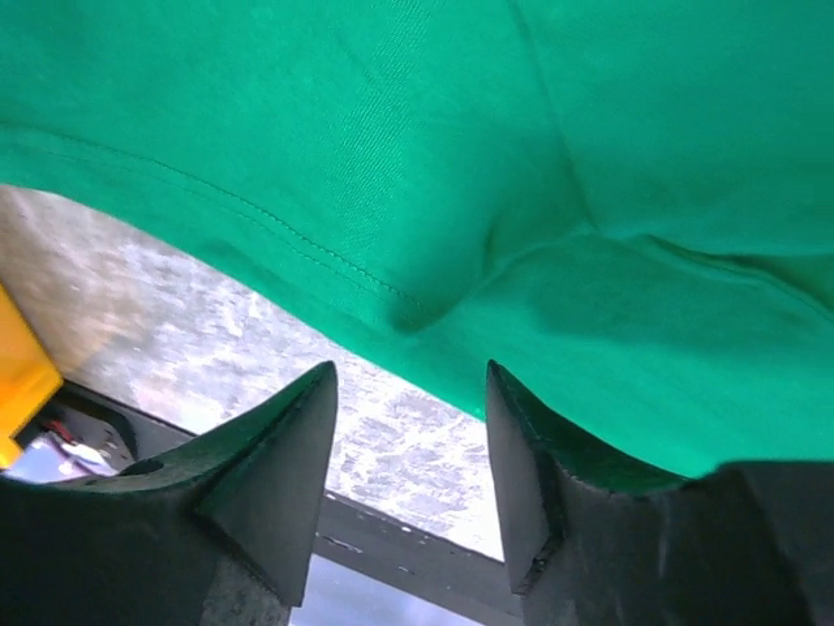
[request] Quick sanity check: is the green cloth at 575,192 closer than 7 inches to the end effector tips?
[reply] yes
[request] which way to nudge the arm for the yellow bin at 30,378, left or right
[reply] left
[request] What's the camera's distance to the yellow bin at 30,378?
[reply] approx. 12.5 inches
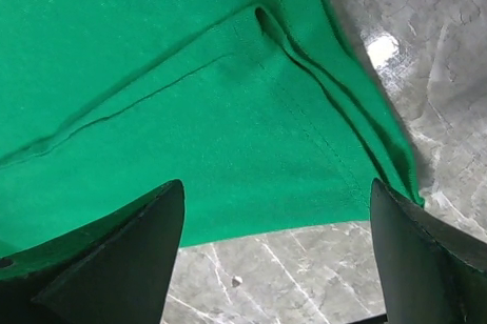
[request] Quick sanity check: is the green cloth at 144,38 closer than 4 inches to the end effector tips?
[reply] yes
